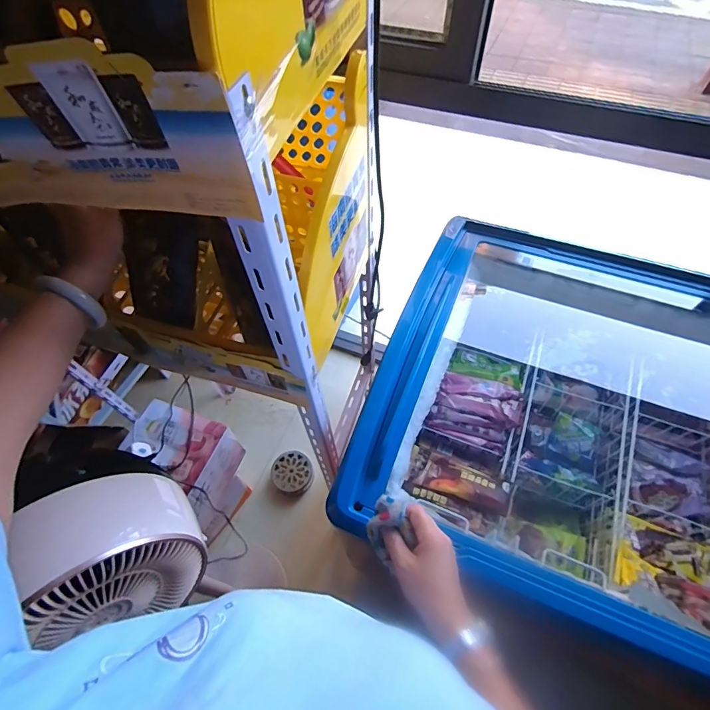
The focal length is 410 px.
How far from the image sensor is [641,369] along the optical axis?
67.5 centimetres

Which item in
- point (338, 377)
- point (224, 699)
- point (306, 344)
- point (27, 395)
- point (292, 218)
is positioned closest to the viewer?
point (224, 699)

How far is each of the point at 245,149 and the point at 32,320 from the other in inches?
10.70

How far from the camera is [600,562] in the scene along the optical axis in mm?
733

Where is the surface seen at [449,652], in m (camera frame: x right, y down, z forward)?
(0.094, 0.294, 0.404)

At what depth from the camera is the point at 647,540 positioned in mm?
717

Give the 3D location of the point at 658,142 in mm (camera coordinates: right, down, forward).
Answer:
(589, -412, 795)

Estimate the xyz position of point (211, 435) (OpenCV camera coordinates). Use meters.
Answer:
(-0.397, 0.221, 1.127)

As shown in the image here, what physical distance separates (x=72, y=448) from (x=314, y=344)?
41.19 inches

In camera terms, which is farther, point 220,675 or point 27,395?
point 27,395

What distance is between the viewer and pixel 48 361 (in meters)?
0.379

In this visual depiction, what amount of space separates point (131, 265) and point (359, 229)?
1.101 ft

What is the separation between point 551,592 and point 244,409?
1.226 metres

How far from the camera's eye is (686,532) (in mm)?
757

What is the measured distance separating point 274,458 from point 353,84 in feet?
4.133

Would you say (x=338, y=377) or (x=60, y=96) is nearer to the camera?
(x=60, y=96)

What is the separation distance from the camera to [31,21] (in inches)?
11.34

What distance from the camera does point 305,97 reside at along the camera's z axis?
1.136 feet

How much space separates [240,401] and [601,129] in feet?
4.500

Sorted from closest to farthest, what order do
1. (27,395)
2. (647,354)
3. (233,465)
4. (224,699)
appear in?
1. (224,699)
2. (27,395)
3. (647,354)
4. (233,465)

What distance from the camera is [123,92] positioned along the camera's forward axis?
0.847 feet

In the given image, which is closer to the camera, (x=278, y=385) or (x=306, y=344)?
(x=306, y=344)

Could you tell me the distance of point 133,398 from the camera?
5.151ft
